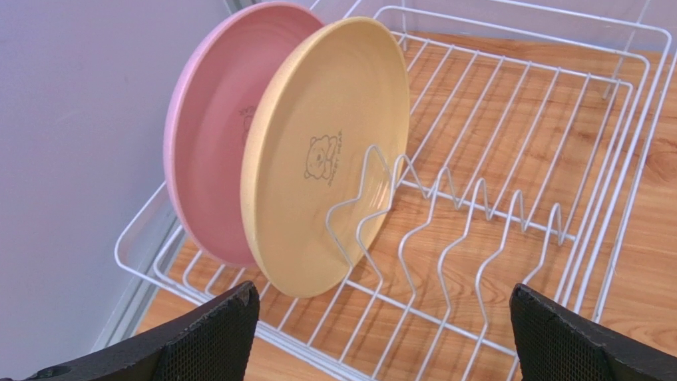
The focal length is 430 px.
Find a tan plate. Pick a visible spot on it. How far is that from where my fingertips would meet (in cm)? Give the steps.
Where the fingertips would meet: at (383, 295), depth ~ 14.9 cm
Tan plate: at (324, 156), depth ~ 31.5 cm
Forward = object depth - fingertip depth = 31.5 - 14.9 = 16.6 cm
Right of the fingertips ~ -4.4 cm
Down from the fingertips ~ -8.0 cm
Distance = sqrt(forward**2 + right**2 + down**2) = sqrt(16.6**2 + (-4.4)**2 + (-8.0)**2) = 18.9 cm
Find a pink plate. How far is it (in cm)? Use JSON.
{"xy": [216, 146], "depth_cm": 29.6}
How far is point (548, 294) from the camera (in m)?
0.361
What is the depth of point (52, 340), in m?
0.389
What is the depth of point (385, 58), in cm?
31.9
